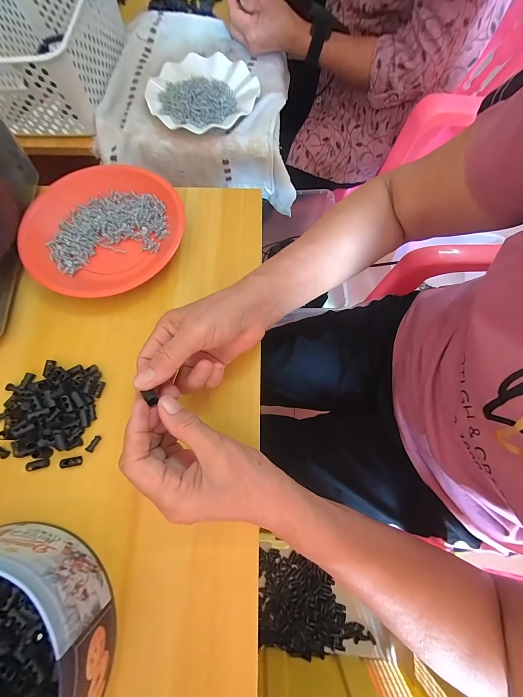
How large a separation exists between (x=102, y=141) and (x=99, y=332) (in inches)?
13.75

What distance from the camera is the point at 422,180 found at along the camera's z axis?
26.6 cm

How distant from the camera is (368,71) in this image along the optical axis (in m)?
0.488

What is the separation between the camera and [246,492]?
0.198 m

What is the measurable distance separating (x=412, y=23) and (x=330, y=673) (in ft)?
4.010

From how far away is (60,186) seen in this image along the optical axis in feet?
1.201

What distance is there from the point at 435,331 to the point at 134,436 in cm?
34.4

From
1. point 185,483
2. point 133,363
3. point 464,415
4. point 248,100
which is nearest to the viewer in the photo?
point 185,483

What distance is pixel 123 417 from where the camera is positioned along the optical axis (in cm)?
29.5

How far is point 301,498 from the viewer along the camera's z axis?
0.709 feet

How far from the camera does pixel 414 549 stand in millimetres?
241

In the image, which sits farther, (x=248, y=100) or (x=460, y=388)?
(x=248, y=100)

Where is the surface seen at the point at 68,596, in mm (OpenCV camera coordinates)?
(-145, 185, 204)

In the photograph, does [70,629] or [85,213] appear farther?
[85,213]

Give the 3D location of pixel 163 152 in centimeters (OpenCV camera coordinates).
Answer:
(-16.5, -33.2, 46.1)

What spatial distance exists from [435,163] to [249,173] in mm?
323

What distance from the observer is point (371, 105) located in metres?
0.509

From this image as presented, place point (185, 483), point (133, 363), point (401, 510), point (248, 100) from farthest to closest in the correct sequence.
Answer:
point (248, 100) > point (401, 510) > point (133, 363) > point (185, 483)

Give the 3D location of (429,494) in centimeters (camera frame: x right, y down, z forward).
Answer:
(21.9, 19.1, 35.5)

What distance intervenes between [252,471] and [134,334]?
0.217 m

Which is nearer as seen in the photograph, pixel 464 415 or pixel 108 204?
pixel 464 415

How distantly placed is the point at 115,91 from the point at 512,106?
22.82 inches

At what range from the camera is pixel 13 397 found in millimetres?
292
